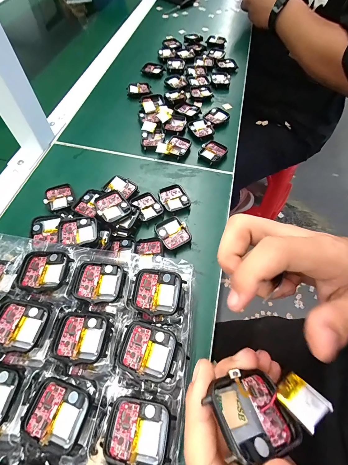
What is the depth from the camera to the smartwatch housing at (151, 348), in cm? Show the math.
Opposite edges: (157, 327), (143, 378)
Actual size across the line of sight ≈ 4.3 cm
Apparent size = sqrt((157 - 143)^2 + (378 - 327)^2) = 53 px
Focal length ≈ 240 px
Depth = focal length * actual size / apparent size = 240 * 4.3 / 53 = 19.5 cm
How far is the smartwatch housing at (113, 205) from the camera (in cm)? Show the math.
Opposite edges: (98, 216), (124, 198)
Actual size across the line of sight ≈ 3.9 cm
Apparent size = sqrt((124 - 98)^2 + (216 - 198)^2) = 32 px
Depth = focal length * actual size / apparent size = 240 * 3.9 / 32 = 29.2 cm
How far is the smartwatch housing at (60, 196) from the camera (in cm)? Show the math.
Opposite edges: (43, 203), (73, 193)
Actual size across the line of sight ≈ 4.4 cm
Apparent size = sqrt((73 - 43)^2 + (203 - 193)^2) = 32 px
Depth = focal length * actual size / apparent size = 240 * 4.4 / 32 = 33.0 cm
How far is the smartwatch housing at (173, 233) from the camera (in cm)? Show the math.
Opposite edges: (158, 238), (186, 224)
Actual size across the line of sight ≈ 4.0 cm
Apparent size = sqrt((186 - 158)^2 + (238 - 224)^2) = 31 px
Depth = focal length * actual size / apparent size = 240 * 4.0 / 31 = 31.0 cm
